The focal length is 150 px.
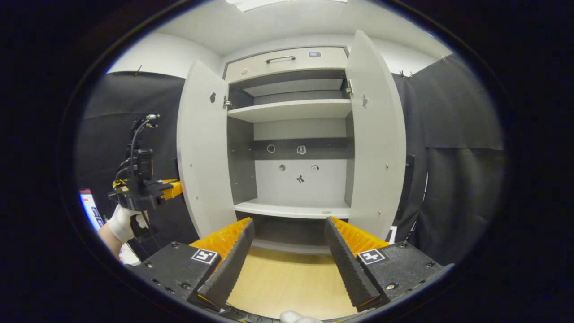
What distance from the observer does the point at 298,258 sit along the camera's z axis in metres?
0.664

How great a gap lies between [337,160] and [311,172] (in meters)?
0.162

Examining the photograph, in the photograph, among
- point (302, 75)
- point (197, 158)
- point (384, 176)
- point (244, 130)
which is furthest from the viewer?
point (244, 130)

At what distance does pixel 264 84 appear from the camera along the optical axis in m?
0.538

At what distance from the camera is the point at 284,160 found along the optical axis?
80.4 centimetres

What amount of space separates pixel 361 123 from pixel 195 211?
21.78 inches

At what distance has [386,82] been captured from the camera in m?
0.154

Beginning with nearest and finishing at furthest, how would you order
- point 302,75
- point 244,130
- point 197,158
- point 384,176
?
1. point 384,176
2. point 197,158
3. point 302,75
4. point 244,130

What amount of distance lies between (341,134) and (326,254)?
72.2 cm

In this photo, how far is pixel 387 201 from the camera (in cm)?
20.3

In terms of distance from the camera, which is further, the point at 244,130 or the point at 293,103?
the point at 244,130

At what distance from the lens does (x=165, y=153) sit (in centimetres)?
84.7

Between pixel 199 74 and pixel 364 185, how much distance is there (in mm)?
617

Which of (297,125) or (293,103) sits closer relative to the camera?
(293,103)

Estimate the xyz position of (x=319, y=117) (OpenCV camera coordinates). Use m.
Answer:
(0.156, -0.270, 0.682)

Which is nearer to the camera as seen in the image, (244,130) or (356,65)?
(356,65)

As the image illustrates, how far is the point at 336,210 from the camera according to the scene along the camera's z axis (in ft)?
1.863

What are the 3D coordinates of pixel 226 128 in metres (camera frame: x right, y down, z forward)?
(-0.244, -0.166, 0.520)

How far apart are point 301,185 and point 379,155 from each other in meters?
0.590

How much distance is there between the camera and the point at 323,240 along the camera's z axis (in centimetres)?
67.2

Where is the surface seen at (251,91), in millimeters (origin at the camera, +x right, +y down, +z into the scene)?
(-187, -429, 636)

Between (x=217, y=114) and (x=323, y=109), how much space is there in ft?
1.313

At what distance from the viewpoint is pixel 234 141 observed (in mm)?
592
